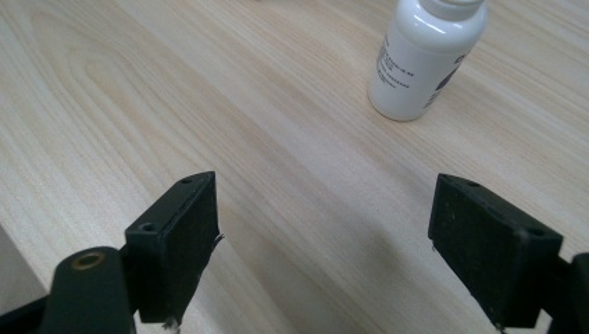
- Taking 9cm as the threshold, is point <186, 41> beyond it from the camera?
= Yes
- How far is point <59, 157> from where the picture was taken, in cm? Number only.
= 13.7
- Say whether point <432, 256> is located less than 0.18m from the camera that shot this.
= Yes
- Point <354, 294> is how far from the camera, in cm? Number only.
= 11.6
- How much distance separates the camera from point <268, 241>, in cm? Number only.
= 12.3
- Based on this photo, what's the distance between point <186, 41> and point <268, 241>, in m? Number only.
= 0.117
